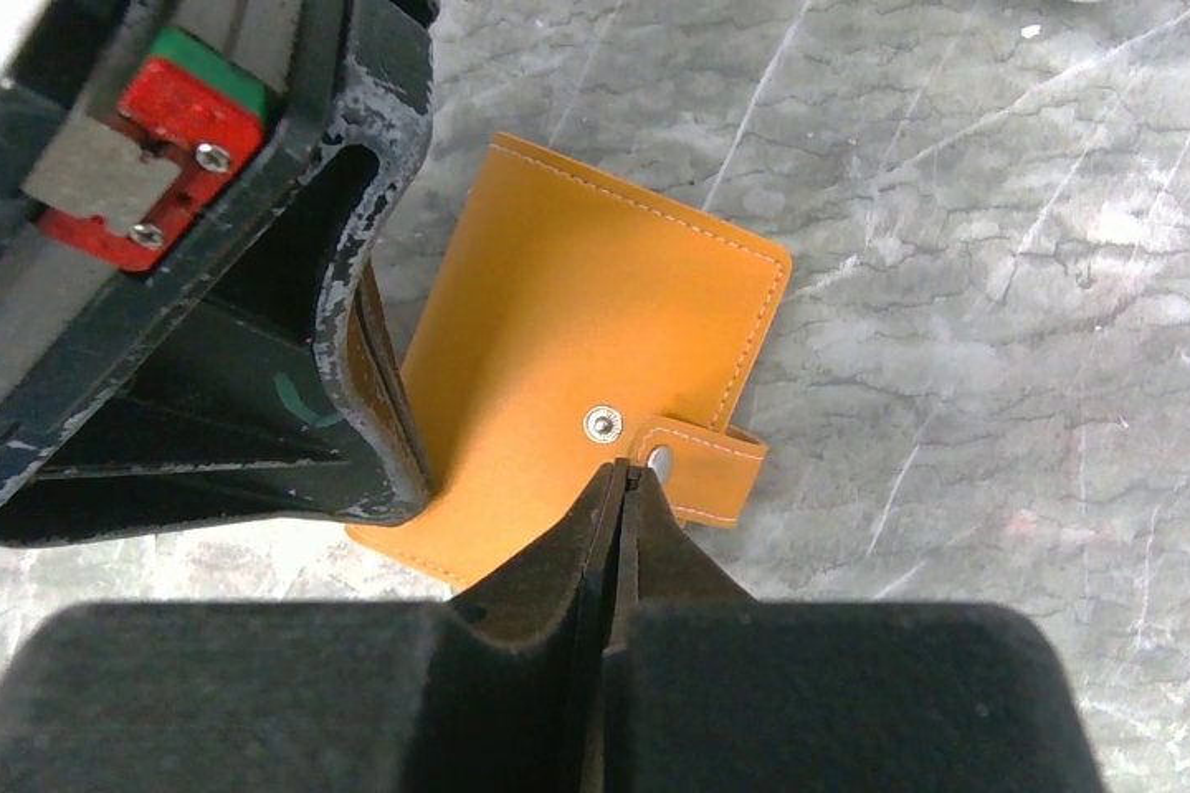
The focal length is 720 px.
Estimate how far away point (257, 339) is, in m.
0.100
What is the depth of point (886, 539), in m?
0.186
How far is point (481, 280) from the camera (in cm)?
16.2
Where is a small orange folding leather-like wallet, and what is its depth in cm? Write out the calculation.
Pixel: (602, 301)
Edge pixels: (416, 334), (760, 467)
Size in the image = sqrt((760 - 416)^2 + (467 - 334)^2) = 369 px
Real size: about 8.5 cm
Distance from the camera = focal length * real size / size in the image = 720 * 8.5 / 369 = 16.6 cm
